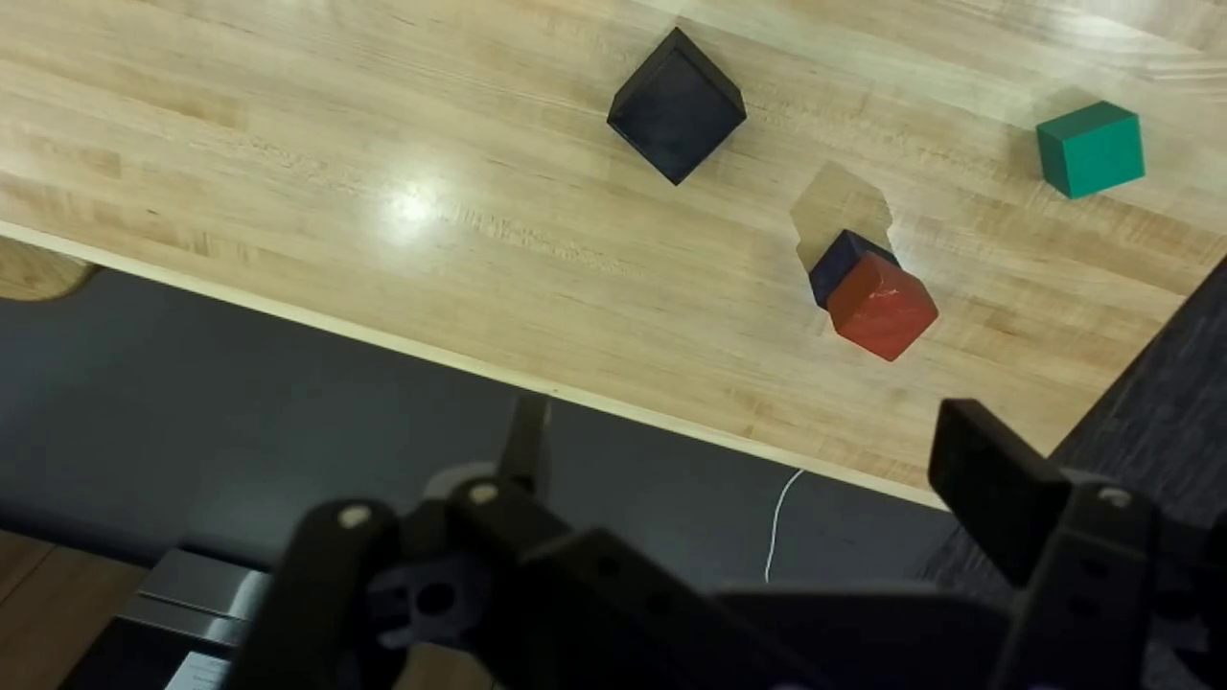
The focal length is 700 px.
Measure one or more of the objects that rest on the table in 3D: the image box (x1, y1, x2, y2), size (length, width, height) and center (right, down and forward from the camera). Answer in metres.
- green cube: [1036, 102, 1145, 198]; [0.054, 0.048, 0.048]; [0.323, -0.138, 0.485] m

